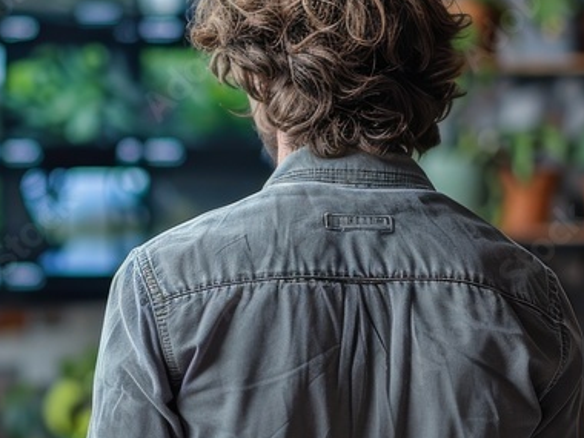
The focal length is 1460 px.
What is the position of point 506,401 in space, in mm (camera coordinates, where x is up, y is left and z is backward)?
(-156, -181, -1273)

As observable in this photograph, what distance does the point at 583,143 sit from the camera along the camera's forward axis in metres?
4.11

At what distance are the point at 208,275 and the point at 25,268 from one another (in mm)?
2886

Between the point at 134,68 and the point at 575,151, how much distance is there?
1240 mm

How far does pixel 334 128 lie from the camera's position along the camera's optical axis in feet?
4.24

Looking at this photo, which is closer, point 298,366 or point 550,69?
point 298,366

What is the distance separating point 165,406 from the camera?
4.01 ft

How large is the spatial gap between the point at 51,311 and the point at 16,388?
0.82 ft

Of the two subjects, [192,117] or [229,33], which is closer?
[229,33]

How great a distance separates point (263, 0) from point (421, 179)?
0.72 ft

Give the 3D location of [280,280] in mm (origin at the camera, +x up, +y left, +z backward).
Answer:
(-53, 10, -1254)

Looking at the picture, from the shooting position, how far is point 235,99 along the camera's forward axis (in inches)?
156

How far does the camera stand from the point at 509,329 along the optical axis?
50.5 inches

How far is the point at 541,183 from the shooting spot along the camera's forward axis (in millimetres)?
4160

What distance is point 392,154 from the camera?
4.33 ft

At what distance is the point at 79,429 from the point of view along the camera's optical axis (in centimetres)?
403

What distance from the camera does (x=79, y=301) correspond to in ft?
13.9

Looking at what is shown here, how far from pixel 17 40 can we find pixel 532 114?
5.04 ft

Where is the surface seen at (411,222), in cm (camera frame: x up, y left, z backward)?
(0, -10, -129)

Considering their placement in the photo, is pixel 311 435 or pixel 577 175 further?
pixel 577 175

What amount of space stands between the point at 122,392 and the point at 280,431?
137 mm
